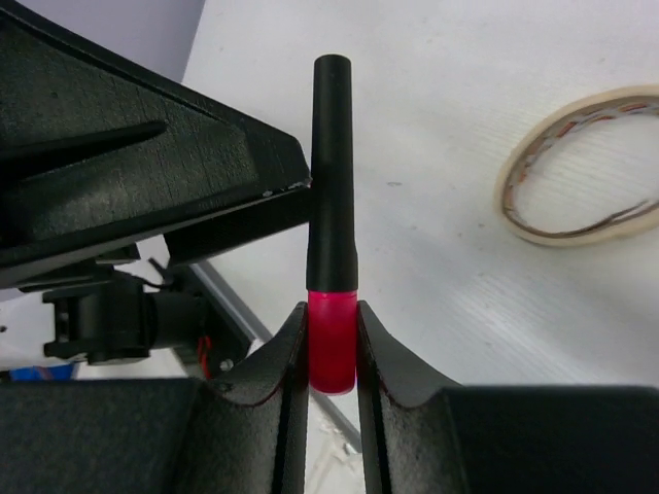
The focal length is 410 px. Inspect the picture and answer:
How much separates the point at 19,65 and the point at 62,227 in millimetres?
39

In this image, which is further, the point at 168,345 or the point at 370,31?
the point at 168,345

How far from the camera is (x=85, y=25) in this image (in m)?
0.505

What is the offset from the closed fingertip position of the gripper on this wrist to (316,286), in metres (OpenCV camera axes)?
(-0.005, -0.008, -0.026)

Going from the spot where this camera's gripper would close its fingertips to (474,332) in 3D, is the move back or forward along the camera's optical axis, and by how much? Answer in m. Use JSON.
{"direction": "forward", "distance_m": 0.114}

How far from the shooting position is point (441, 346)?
0.915 feet

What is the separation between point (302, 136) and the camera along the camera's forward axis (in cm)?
38.4

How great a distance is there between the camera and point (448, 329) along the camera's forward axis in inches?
10.87

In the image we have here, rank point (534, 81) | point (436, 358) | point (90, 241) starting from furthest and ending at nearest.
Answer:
point (436, 358)
point (534, 81)
point (90, 241)

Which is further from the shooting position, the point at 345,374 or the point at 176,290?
the point at 176,290

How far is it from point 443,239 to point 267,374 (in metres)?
0.222

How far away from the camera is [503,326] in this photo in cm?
25.2

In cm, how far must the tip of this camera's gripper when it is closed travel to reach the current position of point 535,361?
15.5

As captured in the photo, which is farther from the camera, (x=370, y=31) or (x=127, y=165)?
(x=370, y=31)

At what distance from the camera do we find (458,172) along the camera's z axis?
27.7cm

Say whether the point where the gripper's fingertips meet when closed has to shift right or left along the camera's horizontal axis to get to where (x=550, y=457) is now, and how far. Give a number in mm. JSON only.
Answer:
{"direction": "right", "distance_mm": 18}

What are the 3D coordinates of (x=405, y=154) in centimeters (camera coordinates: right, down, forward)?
(5.1, -7.5, 30.6)

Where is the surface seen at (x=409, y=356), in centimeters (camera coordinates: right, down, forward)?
(1.6, 2.4, 9.3)

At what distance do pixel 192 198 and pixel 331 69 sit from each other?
0.203ft

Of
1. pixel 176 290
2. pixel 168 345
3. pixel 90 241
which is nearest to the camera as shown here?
pixel 90 241

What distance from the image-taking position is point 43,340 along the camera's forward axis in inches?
13.32

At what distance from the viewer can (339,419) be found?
1.099 ft

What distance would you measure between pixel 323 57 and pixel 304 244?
25.6 cm

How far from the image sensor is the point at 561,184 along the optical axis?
23.4 cm

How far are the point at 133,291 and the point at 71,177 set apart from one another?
0.337 metres

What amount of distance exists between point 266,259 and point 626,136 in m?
0.308

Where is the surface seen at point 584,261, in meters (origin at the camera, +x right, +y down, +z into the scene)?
(0.138, 0.005, 0.224)
